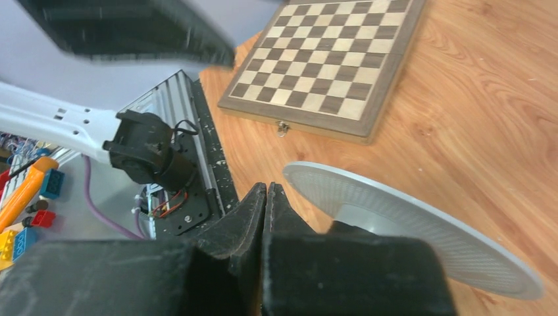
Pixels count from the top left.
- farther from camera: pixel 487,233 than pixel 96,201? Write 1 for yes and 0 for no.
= 0
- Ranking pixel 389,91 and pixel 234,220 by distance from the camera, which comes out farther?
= pixel 389,91
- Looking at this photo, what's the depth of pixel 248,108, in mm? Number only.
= 487
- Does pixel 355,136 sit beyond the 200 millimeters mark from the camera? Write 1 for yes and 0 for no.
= 1
